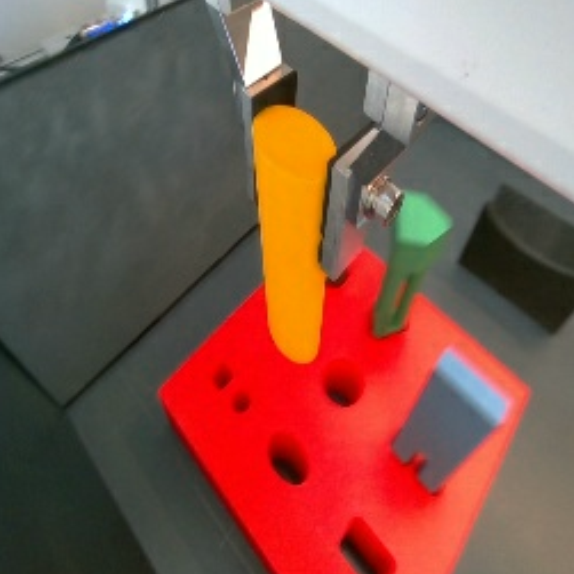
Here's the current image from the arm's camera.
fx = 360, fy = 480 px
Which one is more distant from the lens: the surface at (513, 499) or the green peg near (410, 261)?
the surface at (513, 499)

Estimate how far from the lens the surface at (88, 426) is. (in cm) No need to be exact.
33 centimeters

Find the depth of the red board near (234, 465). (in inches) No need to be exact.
11 inches

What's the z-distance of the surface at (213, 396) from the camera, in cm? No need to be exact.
30 centimeters

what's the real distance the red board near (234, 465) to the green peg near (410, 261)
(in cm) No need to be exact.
18 centimeters

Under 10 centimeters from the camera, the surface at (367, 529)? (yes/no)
no

